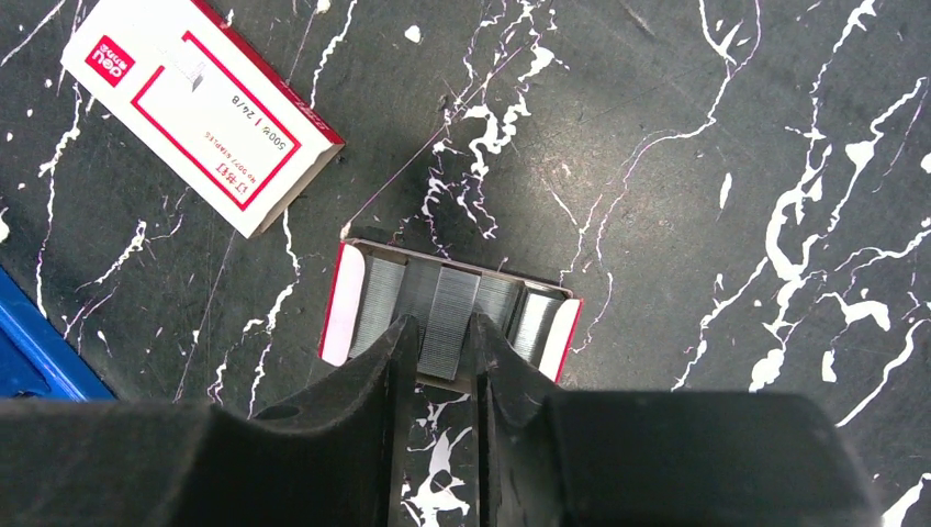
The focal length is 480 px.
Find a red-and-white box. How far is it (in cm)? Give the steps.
Pixel: (156, 55)
Edges: (152, 148), (248, 45)
Size in the image = √((248 - 152)² + (148 - 45)²) = 141 px
True size ≈ 4.0 cm
Depth = focal length × true size / size in the image = 480 × 4.0 / 141 = 13.6 cm
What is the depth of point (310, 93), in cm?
13.9
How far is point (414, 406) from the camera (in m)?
0.161
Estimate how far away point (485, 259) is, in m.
0.149
